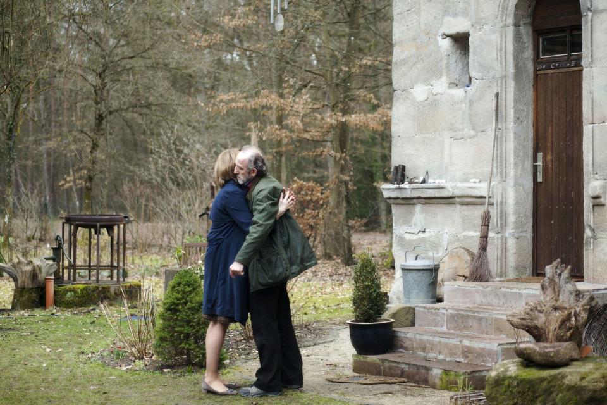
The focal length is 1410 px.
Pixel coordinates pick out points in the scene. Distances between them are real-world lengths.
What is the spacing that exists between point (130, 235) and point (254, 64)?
546cm

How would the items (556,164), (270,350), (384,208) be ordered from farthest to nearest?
1. (384,208)
2. (556,164)
3. (270,350)

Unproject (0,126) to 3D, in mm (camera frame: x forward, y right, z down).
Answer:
(31391, -6761, -1685)

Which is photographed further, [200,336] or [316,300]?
[316,300]

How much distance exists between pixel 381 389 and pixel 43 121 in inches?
1190

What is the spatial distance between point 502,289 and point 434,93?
425cm

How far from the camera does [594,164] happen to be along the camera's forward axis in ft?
43.2

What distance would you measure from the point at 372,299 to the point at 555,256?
3.43 m

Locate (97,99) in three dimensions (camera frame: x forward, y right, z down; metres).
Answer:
(31.25, -4.58, -2.29)

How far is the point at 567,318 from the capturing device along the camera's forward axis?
8.64 meters

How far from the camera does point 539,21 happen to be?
1463cm

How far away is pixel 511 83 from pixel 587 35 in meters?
1.44

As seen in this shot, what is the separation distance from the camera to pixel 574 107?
14164mm

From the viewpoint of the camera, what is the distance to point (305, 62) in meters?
30.8

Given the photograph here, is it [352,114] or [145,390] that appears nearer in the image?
[145,390]

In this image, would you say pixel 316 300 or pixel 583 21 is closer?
pixel 583 21

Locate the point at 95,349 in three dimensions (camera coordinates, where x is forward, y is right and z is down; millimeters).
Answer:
(13415, -1979, 1401)

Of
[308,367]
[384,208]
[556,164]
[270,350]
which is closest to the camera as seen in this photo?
[270,350]

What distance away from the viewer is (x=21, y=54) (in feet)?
46.4

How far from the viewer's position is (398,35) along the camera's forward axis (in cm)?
1683

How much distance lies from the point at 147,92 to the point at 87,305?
15888mm

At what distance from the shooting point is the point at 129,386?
1062cm

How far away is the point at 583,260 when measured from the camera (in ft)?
44.6
